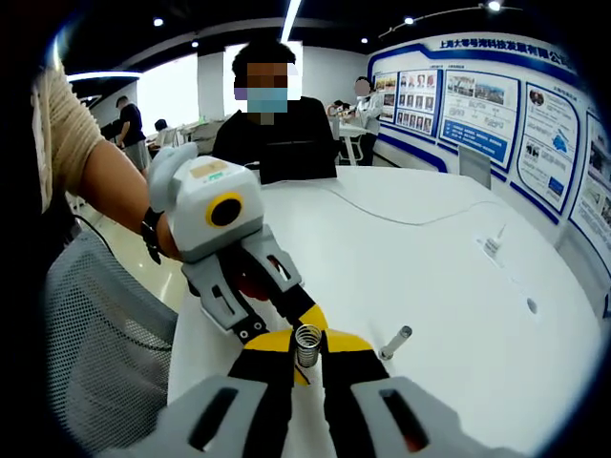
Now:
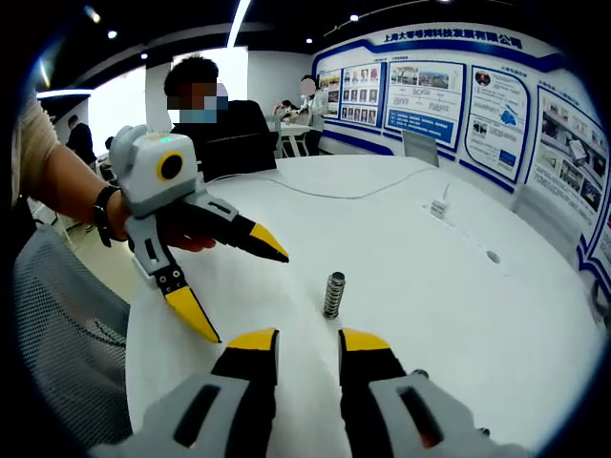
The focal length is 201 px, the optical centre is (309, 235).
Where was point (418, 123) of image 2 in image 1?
[473, 137]
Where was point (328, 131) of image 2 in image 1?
[384, 134]
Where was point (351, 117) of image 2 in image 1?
[407, 123]
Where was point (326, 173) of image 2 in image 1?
[387, 189]
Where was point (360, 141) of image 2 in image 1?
[414, 149]
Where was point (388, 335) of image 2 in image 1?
[427, 380]
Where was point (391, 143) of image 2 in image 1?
[446, 155]
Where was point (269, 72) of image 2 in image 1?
[324, 70]
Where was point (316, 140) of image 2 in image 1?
[371, 143]
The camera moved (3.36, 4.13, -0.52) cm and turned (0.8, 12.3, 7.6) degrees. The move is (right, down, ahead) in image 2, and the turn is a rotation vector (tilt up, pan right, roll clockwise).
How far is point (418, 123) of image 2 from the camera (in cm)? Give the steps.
Same point in image 1: (473, 137)
Lens distortion: too large to triangulate
Depth ≈ 193.8 cm
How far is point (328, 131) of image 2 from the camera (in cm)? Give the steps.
Same point in image 1: (384, 134)
Lens distortion: too large to triangulate
Depth ≈ 390.5 cm
